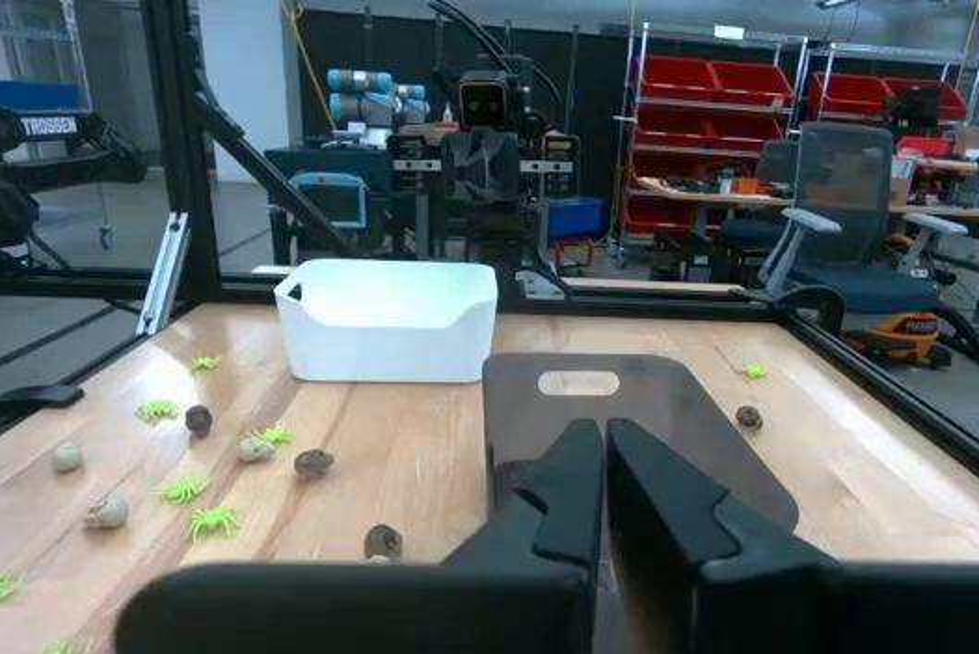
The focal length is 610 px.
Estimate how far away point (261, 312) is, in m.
0.55
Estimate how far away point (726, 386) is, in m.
0.49
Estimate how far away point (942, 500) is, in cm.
37.1
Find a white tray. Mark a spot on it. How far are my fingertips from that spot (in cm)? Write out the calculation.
Where the fingertips would meet: at (596, 440), depth ≈ 10.9 cm
White tray: at (412, 343), depth ≈ 44.9 cm
Forward = object depth - fingertip depth = 44.9 - 10.9 = 34.0 cm
Right of the fingertips ≈ -10.4 cm
Down from the fingertips ≈ -1.4 cm
Straight-line distance = √(forward² + right² + down²) = √(34.0² + (-10.4)² + (-1.4)²) = 35.6 cm
